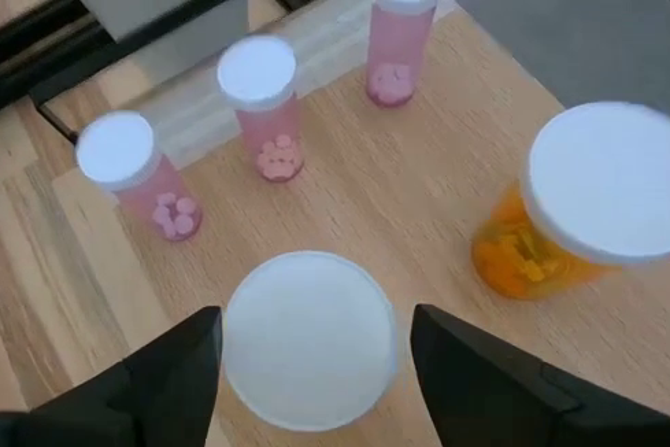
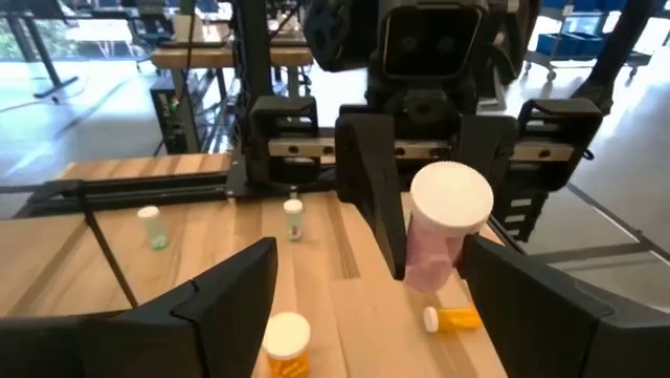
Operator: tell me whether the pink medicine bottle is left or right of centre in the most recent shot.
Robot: Right.
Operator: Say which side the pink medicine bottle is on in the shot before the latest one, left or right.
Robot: Left.
